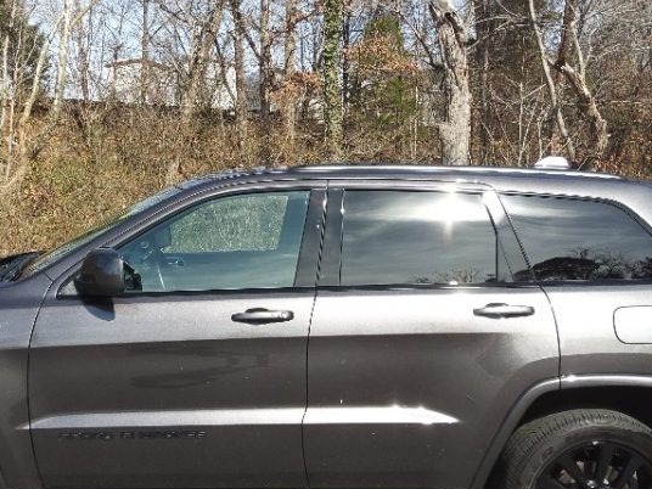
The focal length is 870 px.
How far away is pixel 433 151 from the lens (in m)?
20.0

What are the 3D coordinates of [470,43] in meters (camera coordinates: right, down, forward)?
(3.03, -4.26, 18.60)

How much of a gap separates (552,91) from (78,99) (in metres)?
11.8

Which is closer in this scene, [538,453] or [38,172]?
[538,453]

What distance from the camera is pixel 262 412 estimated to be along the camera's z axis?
364 centimetres

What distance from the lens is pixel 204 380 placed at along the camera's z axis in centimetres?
361

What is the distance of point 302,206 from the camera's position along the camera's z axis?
3.95 meters

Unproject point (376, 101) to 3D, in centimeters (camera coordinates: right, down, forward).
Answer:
(126, -361, 2208)

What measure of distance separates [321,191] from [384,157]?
17.0m

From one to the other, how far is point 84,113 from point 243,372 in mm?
18562

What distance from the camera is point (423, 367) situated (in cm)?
368

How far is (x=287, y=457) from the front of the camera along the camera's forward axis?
3669 millimetres

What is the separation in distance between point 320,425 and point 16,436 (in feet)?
4.15

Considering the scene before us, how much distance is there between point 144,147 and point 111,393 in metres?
16.4

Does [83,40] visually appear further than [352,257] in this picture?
Yes

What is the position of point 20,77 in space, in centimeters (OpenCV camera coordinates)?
(-741, -405, 2048)

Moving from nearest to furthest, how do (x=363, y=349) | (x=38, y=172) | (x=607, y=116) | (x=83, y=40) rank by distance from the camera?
(x=363, y=349) < (x=38, y=172) < (x=607, y=116) < (x=83, y=40)

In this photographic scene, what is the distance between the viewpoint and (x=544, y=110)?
21.8m

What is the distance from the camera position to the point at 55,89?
20.7m

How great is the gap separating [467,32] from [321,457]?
14.3 m

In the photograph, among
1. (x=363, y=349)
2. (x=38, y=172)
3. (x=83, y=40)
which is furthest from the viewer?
(x=83, y=40)

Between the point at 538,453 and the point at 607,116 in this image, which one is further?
the point at 607,116

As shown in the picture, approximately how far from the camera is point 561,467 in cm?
381
